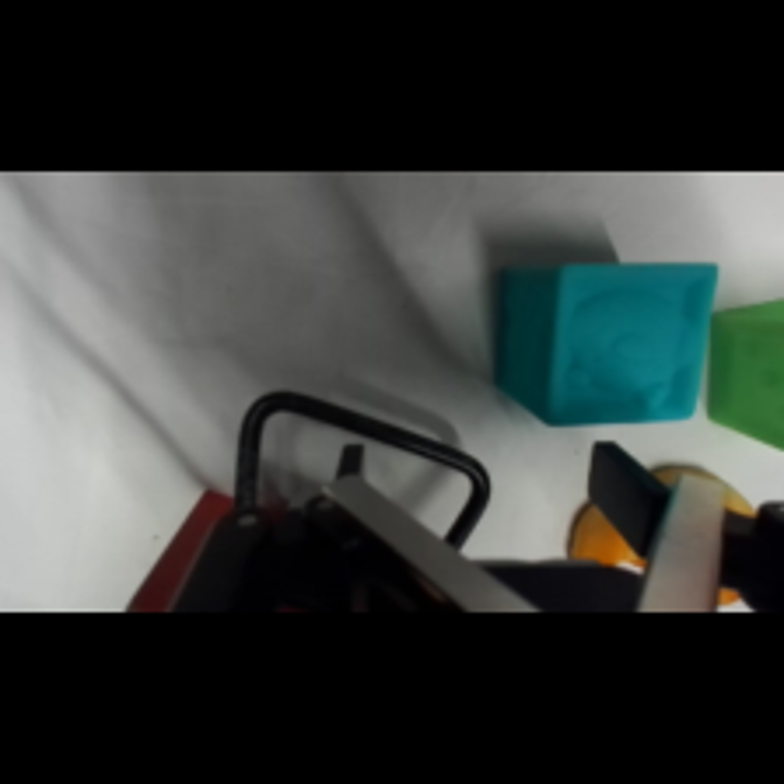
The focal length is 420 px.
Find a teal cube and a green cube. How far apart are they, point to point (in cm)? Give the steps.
Teal cube: pixel (603, 337), depth ≈ 14.6 cm
Green cube: pixel (750, 358), depth ≈ 18.6 cm
Gap in the image plane ≈ 8.4 cm
Depth gap = 18.6 − 14.6 = 4.0 cm
Distance = √(gap in the image plane² + depth gap²) = √(8.4² + 4.0²) = 9.3 cm
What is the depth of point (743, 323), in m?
0.186
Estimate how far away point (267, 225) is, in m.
0.171
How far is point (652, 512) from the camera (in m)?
0.116
